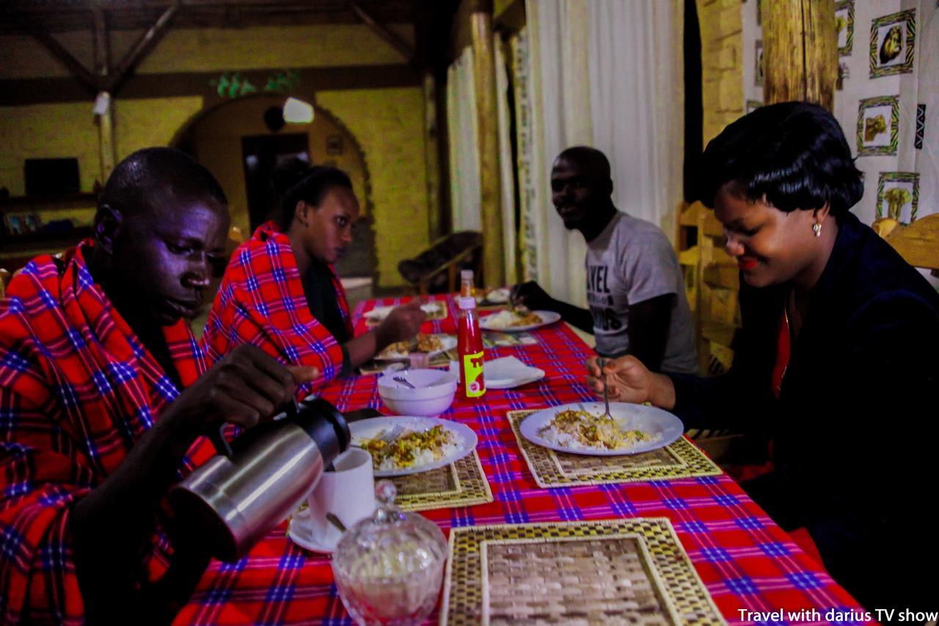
The white plate at (622, 414) vs the glass sugar bowl at (389, 565), which is nearer the lens? -> glass sugar bowl
Okay, and how long is the white plate at (622, 414), in feet? Leave out the unit. -> 0.9
For my lab report, what is the width of the stainless steel thermos at (258, 478), in feet? Leave out the unit. -> 0.4
Please report the distance between the lens and the woven placemat at (609, 466). In feet, please. Leave out the unit. -> 4.6
